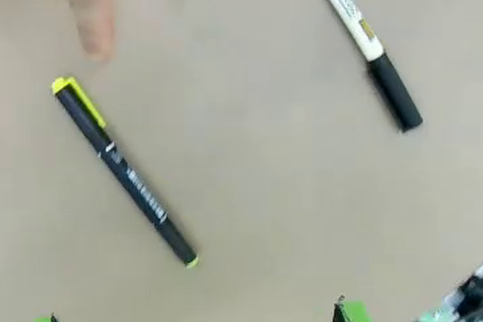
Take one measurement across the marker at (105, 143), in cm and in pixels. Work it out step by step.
Real size ≈ 13.5 cm
Opposite edges: (58, 78), (194, 266)
Size in the image = √((194 - 58)² + (266 - 78)²) = 232 px
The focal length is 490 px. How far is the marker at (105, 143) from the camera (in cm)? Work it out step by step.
Depth = focal length × real size / size in the image = 490 × 13.5 / 232 = 28.5 cm
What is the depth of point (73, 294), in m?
0.30
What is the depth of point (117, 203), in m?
0.28
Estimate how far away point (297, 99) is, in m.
0.27
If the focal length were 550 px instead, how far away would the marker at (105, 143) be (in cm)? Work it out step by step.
Depth = focal length × real size / size in the image = 550 × 13.5 / 232 = 32.0 cm
